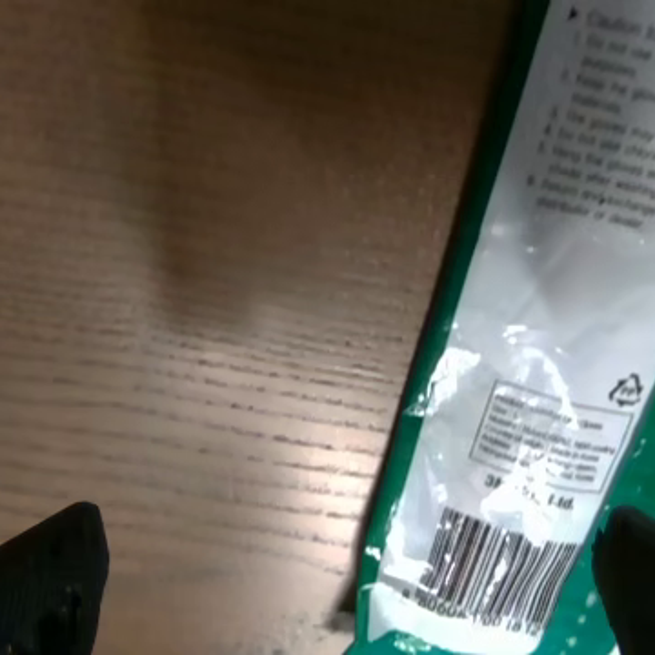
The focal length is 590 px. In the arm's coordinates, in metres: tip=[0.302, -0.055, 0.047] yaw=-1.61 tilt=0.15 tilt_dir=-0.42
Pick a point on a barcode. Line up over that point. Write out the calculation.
Barcode: pixel (492, 581)
Spot straight below the gripper: (332, 397)
Offset right in the picture ≈ 0.041 m
Offset up in the picture ≈ -0.047 m
Picture right, in the arm's axes = (cos(yaw), sin(yaw)) = (cos(-1.61), sin(-1.61)) = (-0.039, -0.999)
Picture up, in the arm's axes = (-sin(yaw), cos(yaw)) = (0.999, -0.039)
Move = offset right × picture right + offset up × picture up = 0.041 × (-0.039, -0.999) + (-0.047) × (0.999, -0.039) = (-0.049, -0.039) m
Goal = tip + move = (0.302, -0.055) + (-0.049, -0.039) = (0.253, -0.094) m
Length of the move = √((-0.049)² + (-0.039)²) = 0.063 m
Lined up before the move (within 0.02 m)? 0.063 ≥ 0.02, so no
